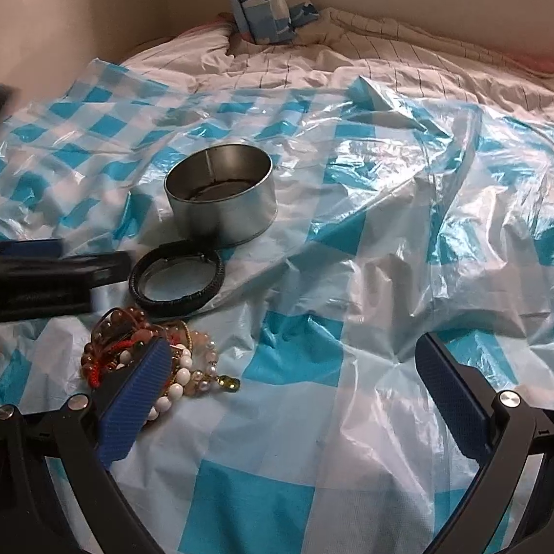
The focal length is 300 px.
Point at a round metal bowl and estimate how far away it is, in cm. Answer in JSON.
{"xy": [241, 208], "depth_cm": 23.5}
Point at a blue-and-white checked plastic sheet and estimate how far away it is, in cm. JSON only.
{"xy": [531, 243], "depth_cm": 19.9}
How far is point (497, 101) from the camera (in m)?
0.510
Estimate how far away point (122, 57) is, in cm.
75.0
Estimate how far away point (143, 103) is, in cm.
51.3
